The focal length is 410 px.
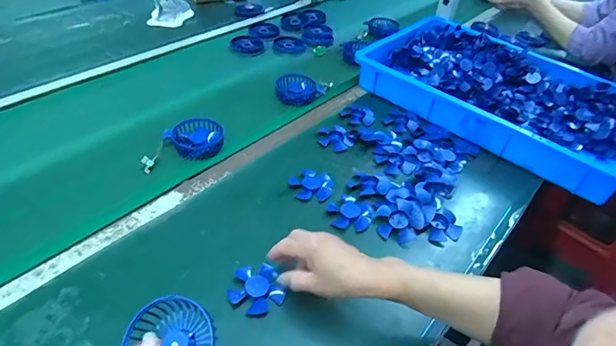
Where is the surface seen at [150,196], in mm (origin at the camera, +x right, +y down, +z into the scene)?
(-336, 50, 866)

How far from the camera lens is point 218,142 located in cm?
73.1

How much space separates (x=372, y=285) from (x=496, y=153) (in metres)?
0.48

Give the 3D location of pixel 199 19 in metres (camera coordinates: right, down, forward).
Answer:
(-0.304, -0.431, 1.140)

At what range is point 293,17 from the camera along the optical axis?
1188 millimetres

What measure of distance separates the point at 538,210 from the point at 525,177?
65.2cm

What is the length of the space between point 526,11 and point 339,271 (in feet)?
3.78

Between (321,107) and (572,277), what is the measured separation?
114.5 cm

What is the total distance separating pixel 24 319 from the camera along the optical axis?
0.46 m

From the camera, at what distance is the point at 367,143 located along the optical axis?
30.40 inches

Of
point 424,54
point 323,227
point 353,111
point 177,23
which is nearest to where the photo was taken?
point 323,227

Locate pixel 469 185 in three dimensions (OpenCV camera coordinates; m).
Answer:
(0.286, 0.022, 0.715)

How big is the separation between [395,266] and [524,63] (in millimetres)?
710

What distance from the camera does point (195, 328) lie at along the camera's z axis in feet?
1.35

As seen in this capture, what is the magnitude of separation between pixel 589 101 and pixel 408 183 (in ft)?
1.63

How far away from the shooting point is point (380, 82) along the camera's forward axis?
2.851 feet

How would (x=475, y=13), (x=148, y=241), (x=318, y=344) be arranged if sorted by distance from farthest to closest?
1. (x=475, y=13)
2. (x=148, y=241)
3. (x=318, y=344)

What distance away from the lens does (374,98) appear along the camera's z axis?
91.1cm

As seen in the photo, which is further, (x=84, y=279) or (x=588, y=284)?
(x=588, y=284)

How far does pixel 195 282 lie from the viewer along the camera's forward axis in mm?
523

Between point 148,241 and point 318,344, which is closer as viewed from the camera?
point 318,344

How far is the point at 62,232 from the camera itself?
0.79m

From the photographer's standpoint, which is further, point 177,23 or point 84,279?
point 177,23
